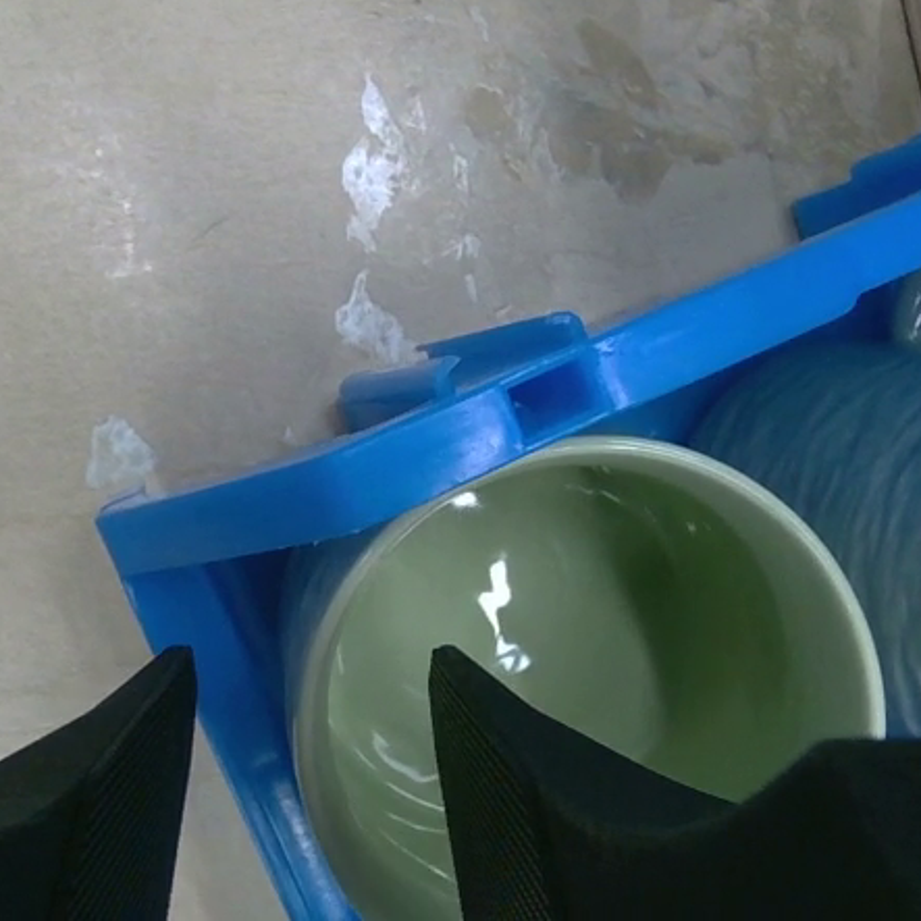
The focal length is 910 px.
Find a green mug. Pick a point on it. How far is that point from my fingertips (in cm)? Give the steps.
Where the fingertips would meet: at (313, 656), depth ~ 14.6 cm
Green mug: at (626, 579), depth ~ 21.9 cm
Forward = object depth - fingertip depth = 21.9 - 14.6 = 7.3 cm
Right of the fingertips ~ 7.5 cm
Down from the fingertips ~ -0.1 cm
Total distance = sqrt(forward**2 + right**2 + down**2) = sqrt(7.3**2 + 7.5**2 + (-0.1)**2) = 10.5 cm
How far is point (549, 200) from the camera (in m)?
0.234
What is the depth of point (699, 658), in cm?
20.1
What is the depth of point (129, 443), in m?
0.217
